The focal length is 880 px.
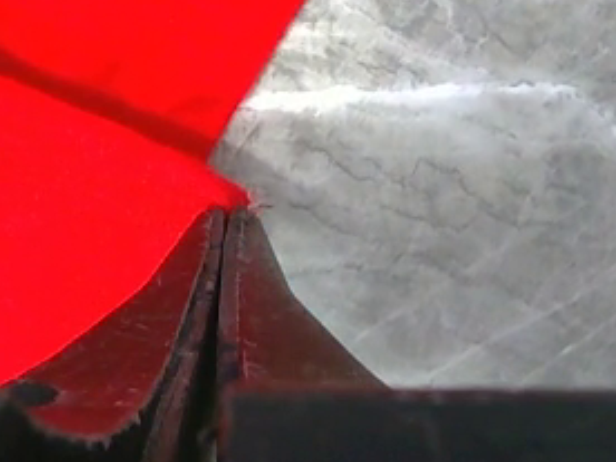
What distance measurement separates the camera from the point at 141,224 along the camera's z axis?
0.169 metres

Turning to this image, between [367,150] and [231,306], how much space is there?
75mm

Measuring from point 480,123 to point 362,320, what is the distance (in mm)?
48

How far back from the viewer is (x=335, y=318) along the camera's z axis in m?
0.185

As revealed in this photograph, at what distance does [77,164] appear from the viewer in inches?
6.45

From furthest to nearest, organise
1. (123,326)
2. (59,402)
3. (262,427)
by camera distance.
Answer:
(123,326)
(59,402)
(262,427)

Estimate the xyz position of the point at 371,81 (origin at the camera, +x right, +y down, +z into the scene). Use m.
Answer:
(0.012, -0.028, 0.165)

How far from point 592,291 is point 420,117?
0.053 meters

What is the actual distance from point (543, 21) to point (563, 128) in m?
0.022

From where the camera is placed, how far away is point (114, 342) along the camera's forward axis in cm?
9.1

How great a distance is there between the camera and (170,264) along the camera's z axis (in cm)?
11.9

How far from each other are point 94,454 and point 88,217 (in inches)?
5.02

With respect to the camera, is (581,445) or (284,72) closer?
(581,445)

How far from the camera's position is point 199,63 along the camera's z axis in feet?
0.524

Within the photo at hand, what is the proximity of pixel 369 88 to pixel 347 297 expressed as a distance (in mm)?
45

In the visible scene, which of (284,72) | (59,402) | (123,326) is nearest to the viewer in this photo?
(59,402)

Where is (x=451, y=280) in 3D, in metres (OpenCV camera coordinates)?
(0.029, 0.010, 0.184)

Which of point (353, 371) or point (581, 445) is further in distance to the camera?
point (353, 371)

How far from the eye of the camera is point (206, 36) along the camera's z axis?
15.8 cm

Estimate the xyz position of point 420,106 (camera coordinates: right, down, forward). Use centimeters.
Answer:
(2.1, -2.4, 16.8)

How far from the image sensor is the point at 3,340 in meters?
0.178

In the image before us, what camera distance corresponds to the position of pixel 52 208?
0.166 m
